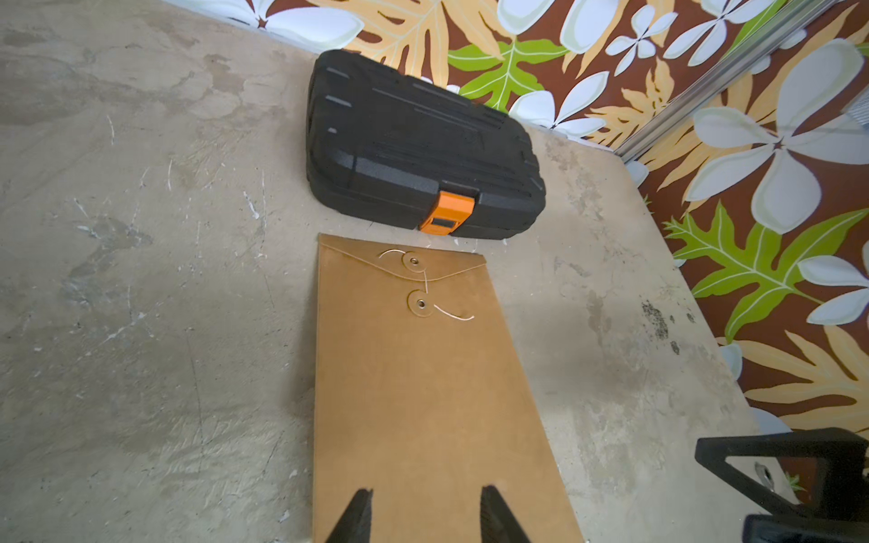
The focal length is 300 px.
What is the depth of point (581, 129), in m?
0.60
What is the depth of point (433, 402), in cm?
23.1
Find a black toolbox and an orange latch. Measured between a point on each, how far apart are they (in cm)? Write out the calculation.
Black toolbox: pixel (417, 157), depth ~ 25.6 cm
Orange latch: pixel (454, 208), depth ~ 27.3 cm
Gap in the image plane ~ 4.9 cm
Depth gap = 27.3 - 25.6 = 1.7 cm
Total distance = sqrt(gap in the image plane**2 + depth gap**2) = sqrt(4.9**2 + 1.7**2) = 5.2 cm
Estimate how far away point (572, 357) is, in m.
0.33
